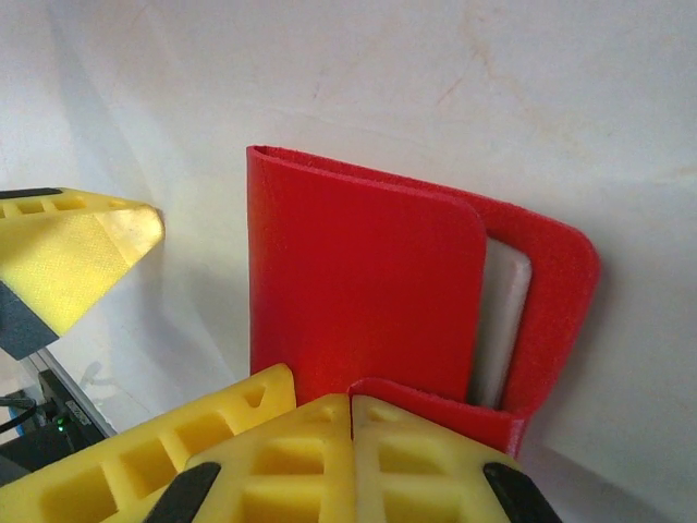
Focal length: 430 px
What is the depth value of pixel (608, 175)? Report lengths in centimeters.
6.4 cm.
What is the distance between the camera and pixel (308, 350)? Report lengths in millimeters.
108 mm.
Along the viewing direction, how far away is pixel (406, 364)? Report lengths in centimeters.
8.8 cm.
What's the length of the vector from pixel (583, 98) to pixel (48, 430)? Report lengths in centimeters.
43.2 cm.
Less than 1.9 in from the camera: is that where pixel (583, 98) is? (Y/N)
N.
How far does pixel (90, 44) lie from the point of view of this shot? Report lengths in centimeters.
17.4 cm.
